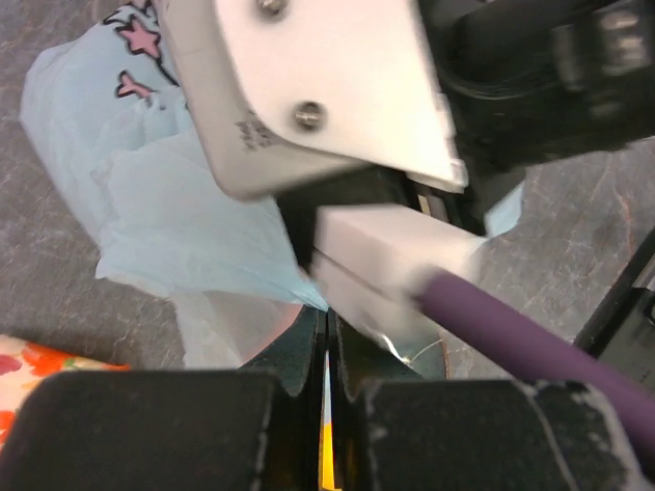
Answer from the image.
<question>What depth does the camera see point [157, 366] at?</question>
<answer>376 millimetres</answer>
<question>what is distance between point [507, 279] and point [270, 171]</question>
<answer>408 millimetres</answer>
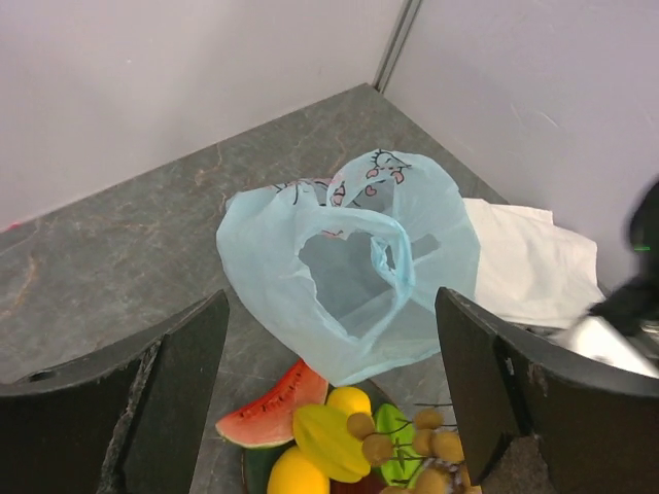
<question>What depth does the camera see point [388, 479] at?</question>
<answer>448 millimetres</answer>
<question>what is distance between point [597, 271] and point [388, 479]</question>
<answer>665 millimetres</answer>
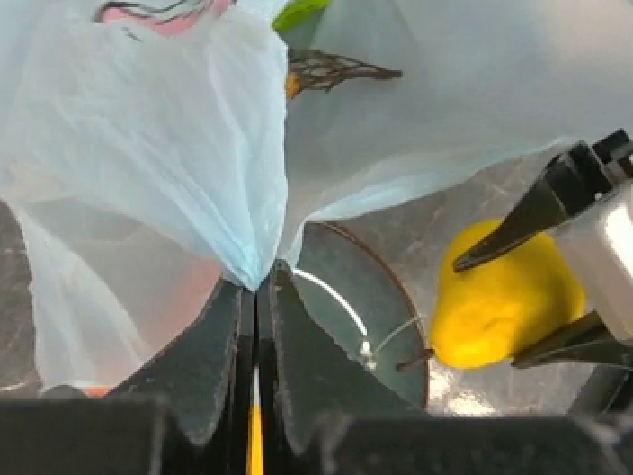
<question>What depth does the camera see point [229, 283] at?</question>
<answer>126 millimetres</answer>
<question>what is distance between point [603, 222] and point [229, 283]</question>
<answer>121 millimetres</answer>
